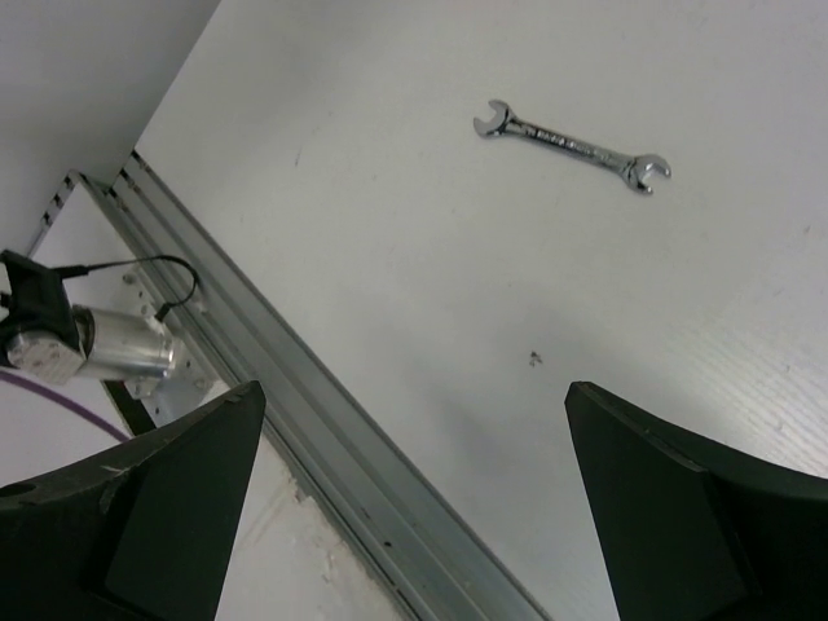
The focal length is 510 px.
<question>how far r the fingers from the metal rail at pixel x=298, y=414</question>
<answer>12.3 in</answer>
